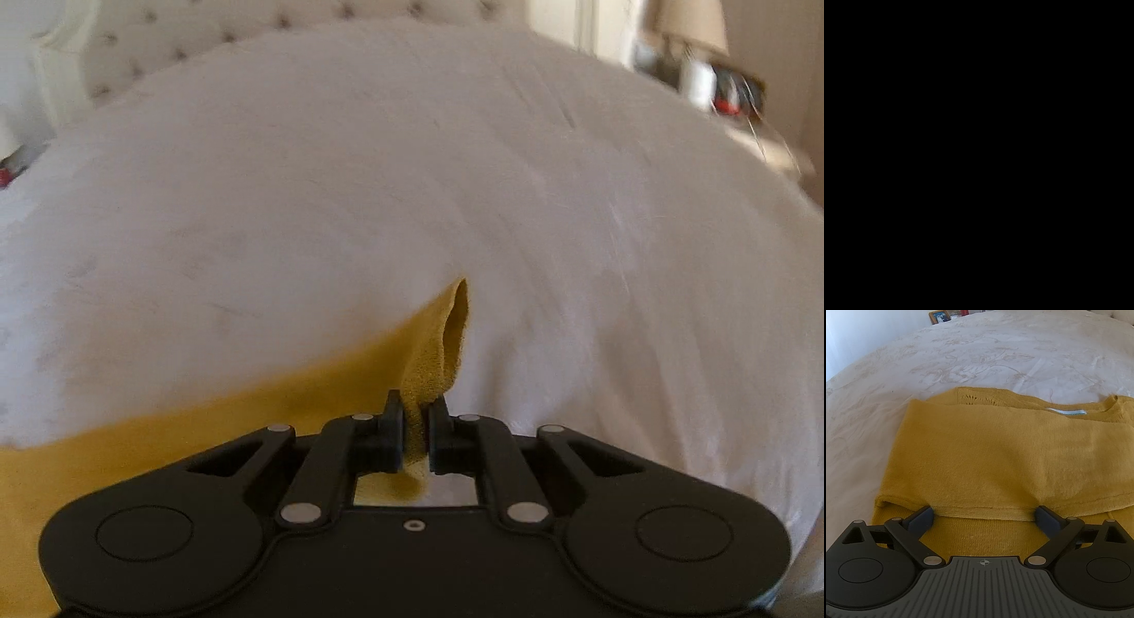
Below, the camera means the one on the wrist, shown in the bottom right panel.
From the camera's viewpoint, the closer of the mustard-yellow knit sweater located at x=986, y=457 and the white neck label located at x=1067, y=412 is the mustard-yellow knit sweater.
Seen from the camera, the bed cover located at x=986, y=357 lies at a depth of 28 centimeters.
The spot at pixel x=939, y=323 has a depth from the camera of 56 centimeters.
The camera sees the spot at pixel x=1007, y=368 at a depth of 24 centimeters.
